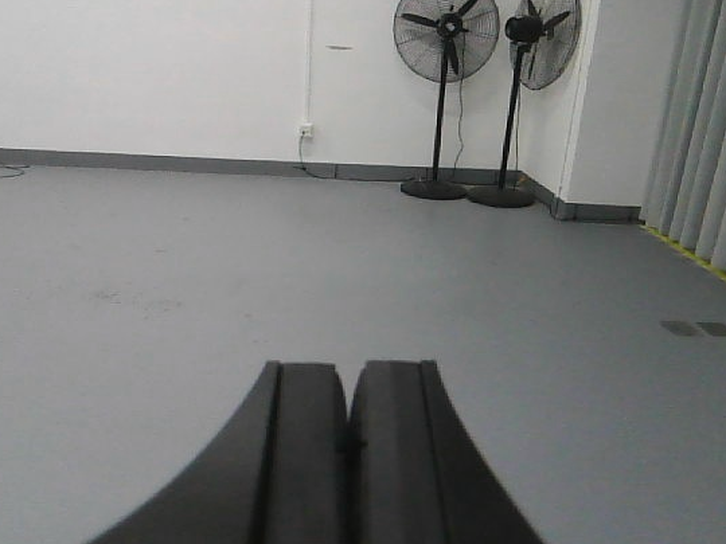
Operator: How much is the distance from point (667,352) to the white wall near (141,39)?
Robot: 328 centimetres.
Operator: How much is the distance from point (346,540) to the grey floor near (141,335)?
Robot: 216 centimetres.
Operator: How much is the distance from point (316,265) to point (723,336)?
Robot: 153 centimetres.
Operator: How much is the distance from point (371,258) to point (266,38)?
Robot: 179 centimetres.
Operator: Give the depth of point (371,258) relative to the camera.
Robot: 290 centimetres.
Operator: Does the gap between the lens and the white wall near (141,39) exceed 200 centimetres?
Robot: Yep.
